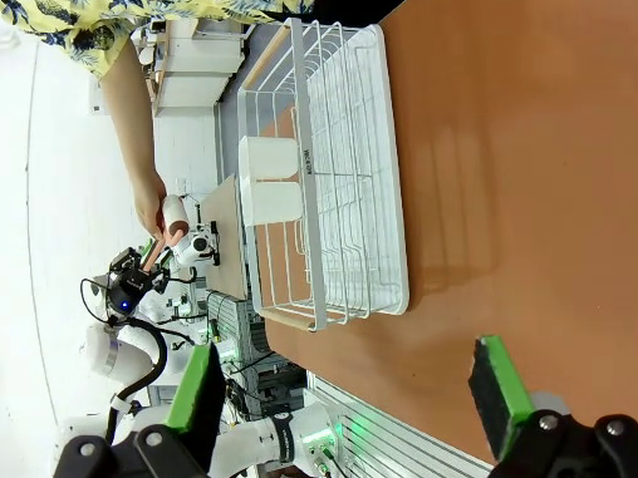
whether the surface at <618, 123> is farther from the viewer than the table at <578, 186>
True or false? False
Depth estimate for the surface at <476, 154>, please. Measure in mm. 476 millimeters
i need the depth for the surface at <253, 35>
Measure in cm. 373.3 centimeters
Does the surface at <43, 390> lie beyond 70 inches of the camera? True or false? True
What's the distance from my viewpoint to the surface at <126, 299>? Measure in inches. 38.2 inches
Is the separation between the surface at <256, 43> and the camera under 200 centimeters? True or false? False
